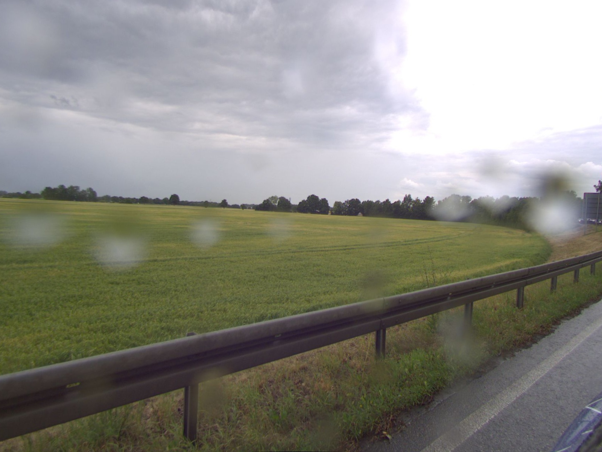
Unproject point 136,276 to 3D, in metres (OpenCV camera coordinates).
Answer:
(-6.47, 1.90, 14.62)

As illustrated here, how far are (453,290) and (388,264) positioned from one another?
281 inches

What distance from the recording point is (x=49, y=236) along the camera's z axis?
29.5 m

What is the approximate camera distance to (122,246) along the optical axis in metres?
25.1

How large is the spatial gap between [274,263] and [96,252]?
10.2 metres

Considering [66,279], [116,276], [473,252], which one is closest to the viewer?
[66,279]

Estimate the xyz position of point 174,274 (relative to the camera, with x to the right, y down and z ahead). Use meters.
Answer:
(-5.24, 1.94, 15.45)

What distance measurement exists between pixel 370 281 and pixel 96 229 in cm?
3298

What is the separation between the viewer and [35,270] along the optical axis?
15082 millimetres

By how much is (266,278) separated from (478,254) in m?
22.0

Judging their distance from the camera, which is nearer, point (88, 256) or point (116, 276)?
point (116, 276)

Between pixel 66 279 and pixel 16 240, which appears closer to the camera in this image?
pixel 66 279

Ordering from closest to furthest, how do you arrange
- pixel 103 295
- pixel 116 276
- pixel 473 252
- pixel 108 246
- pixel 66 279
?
pixel 103 295 < pixel 66 279 < pixel 116 276 < pixel 108 246 < pixel 473 252

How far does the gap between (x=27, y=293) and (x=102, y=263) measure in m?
6.89

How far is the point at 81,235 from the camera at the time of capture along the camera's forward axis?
31.2 meters

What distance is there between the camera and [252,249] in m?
26.7

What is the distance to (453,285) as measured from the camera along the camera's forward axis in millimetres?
16351

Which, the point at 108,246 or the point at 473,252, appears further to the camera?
the point at 473,252

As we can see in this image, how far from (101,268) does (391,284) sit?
492 inches

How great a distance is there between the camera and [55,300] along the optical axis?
10.6 m

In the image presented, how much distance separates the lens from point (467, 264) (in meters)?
22.9

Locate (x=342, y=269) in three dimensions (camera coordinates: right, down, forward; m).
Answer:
(2.13, 2.14, 19.37)

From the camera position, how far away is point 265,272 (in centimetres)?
1747
